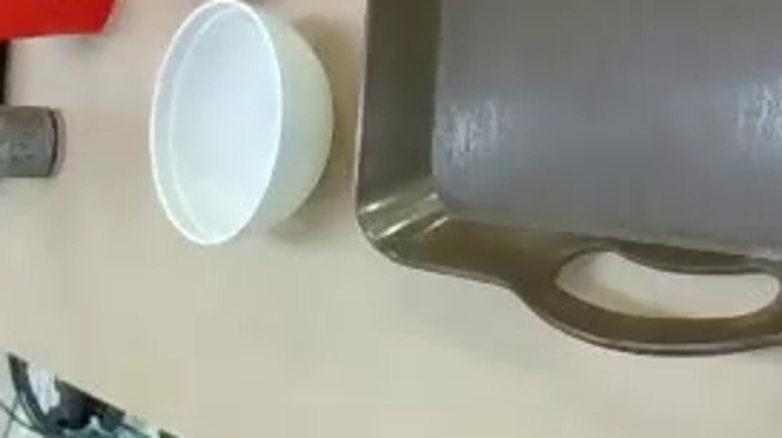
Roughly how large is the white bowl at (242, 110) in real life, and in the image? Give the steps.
True size ≈ 10.7 cm
Edge pixels: (240, 4), (240, 233)
Apparent size = 233 − 4 = 229 px
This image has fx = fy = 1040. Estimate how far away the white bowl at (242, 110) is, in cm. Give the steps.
Distance = focal length × true size ÷ apparent size = 1040 × 10.7 ÷ 229 = 48.6 cm
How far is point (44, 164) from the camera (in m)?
0.69
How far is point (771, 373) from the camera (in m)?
0.32
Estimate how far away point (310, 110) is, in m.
0.44
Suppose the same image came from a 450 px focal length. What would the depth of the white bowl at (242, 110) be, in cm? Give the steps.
Distance = focal length × true size ÷ apparent size = 450 × 10.7 ÷ 229 = 21.0 cm
